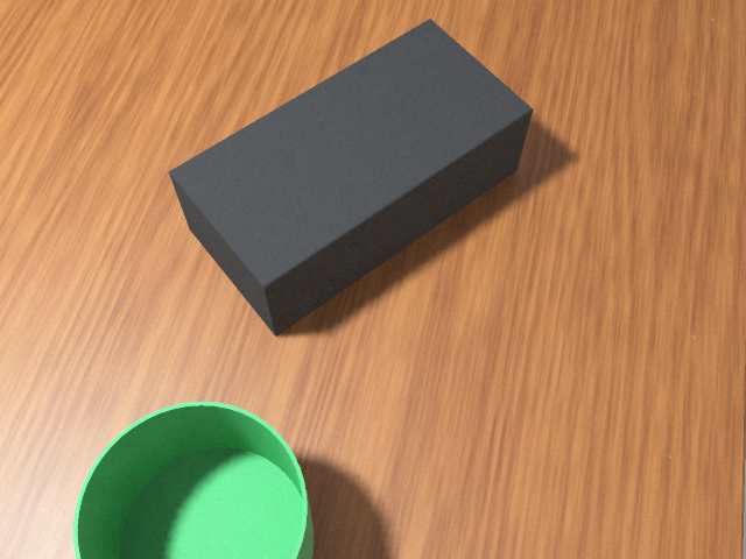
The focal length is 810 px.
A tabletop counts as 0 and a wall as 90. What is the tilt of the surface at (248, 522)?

0°

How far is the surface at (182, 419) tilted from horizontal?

89°

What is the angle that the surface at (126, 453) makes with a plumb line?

1°

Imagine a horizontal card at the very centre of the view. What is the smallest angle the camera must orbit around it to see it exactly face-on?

28°

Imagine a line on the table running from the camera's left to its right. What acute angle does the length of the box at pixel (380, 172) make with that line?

38°

